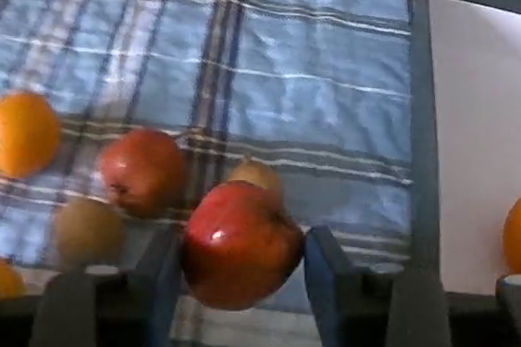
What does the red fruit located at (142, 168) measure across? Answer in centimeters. Close to 2.9 centimeters.
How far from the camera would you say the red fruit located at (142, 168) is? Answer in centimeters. The depth is 21.4 centimeters.
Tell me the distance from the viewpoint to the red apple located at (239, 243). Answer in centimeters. Maybe 13.5 centimeters.
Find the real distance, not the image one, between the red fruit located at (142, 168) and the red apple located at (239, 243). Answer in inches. Just about 3.4 inches.
